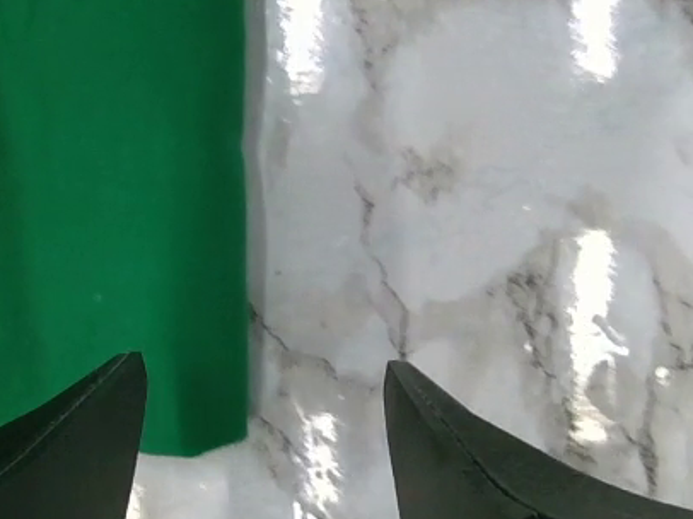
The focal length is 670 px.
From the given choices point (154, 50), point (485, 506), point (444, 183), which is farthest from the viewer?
point (444, 183)

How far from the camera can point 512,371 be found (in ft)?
0.630

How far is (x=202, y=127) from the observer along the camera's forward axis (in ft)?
0.559

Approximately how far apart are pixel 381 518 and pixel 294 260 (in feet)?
0.270

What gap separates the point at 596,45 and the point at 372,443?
12.5 centimetres

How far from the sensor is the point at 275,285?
0.641 feet

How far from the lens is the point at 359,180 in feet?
0.624

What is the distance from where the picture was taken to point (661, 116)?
0.182 metres

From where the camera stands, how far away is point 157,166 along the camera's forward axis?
0.566 feet

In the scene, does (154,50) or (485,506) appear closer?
(485,506)

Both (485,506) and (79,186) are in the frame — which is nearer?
(485,506)

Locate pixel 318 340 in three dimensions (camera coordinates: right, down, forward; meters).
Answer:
(-0.009, 0.024, 0.196)

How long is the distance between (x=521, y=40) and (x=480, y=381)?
0.306 feet

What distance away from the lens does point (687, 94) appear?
18.1 cm

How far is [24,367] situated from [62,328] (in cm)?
1.9

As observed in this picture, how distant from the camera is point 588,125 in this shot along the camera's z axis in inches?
7.24

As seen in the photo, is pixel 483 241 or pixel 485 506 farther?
pixel 483 241

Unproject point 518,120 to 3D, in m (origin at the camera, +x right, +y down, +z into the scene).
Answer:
(0.045, -0.037, 0.185)

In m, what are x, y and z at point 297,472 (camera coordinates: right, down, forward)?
(-0.015, 0.065, 0.200)

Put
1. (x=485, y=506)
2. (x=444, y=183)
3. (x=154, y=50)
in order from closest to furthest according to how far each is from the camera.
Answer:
(x=485, y=506)
(x=154, y=50)
(x=444, y=183)

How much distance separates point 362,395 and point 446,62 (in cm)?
9.6

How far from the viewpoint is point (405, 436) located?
0.123 metres

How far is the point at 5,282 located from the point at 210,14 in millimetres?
96
